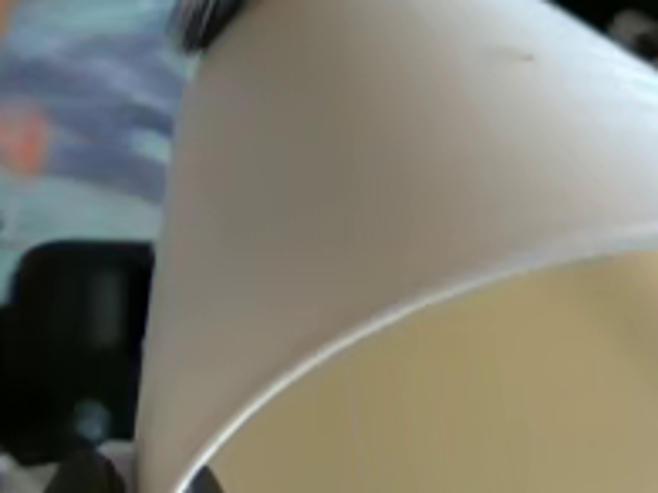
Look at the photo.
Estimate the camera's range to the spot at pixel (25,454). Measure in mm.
440 mm.
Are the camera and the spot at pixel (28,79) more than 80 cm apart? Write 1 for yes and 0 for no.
1
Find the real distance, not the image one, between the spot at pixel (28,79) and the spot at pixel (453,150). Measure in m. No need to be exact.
1.05 m.
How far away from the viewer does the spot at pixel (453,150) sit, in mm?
90 mm.
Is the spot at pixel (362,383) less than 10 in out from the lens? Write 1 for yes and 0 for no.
1
